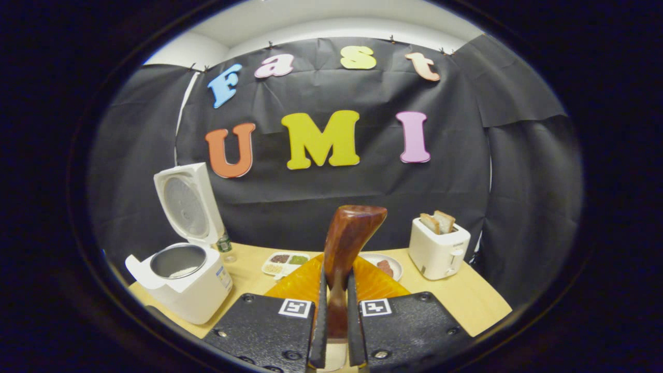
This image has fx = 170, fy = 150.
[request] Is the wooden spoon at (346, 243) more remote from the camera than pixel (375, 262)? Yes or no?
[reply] No
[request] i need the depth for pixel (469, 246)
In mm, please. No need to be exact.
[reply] 708 millimeters
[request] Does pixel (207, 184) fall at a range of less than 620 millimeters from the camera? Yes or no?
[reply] Yes
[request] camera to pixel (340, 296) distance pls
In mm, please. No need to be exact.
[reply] 96 millimeters
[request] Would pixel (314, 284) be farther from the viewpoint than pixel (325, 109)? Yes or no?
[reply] No
